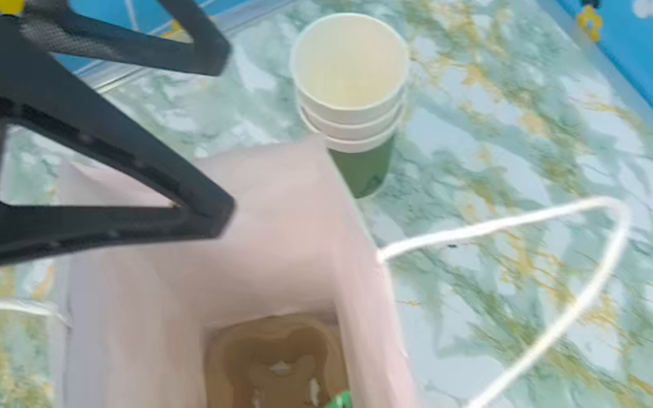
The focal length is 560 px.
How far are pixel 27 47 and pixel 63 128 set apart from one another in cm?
1.8

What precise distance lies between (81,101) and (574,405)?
43.5 centimetres

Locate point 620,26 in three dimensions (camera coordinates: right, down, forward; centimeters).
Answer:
(32.1, -17.8, 61.3)

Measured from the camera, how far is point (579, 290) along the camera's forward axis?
0.486m

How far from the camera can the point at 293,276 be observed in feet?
1.236

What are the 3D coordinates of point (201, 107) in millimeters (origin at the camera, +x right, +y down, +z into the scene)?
(-122, -88, 608)

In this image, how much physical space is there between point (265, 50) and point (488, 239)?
0.307 metres

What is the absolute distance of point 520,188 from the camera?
0.541 metres

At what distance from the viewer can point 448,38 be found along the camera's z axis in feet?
2.085

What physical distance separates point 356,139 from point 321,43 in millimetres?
77

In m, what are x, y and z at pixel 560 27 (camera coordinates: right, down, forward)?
(0.264, -0.181, 0.637)

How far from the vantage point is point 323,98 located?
44.3 centimetres

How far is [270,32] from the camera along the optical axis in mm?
651

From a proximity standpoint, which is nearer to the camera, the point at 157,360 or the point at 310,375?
the point at 157,360

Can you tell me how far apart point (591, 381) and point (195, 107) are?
1.494ft

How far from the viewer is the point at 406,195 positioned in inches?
21.46

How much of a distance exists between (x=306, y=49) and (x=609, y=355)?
1.146 feet

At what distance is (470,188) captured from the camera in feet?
1.785

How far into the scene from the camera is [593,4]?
638mm
